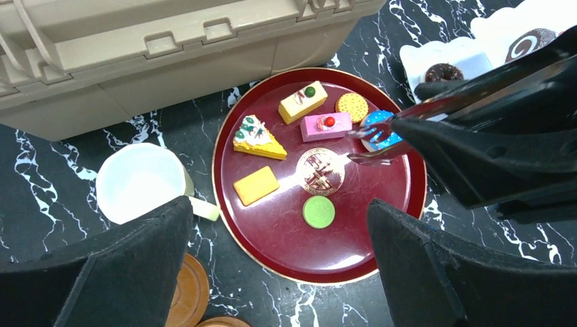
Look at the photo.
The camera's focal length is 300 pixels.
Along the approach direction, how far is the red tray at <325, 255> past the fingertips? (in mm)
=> About 81 mm.
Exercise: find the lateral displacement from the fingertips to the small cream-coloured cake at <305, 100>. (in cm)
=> Should be 3.3 cm right.
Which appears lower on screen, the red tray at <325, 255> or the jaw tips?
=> In the photo, the red tray at <325, 255> appears lower than the jaw tips.
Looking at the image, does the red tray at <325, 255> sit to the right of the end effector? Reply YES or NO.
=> YES
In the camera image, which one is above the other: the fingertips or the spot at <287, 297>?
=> The fingertips appear above the spot at <287, 297> in the camera image.
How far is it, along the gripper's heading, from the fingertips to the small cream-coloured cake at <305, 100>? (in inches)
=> Around 9.7 in forward.
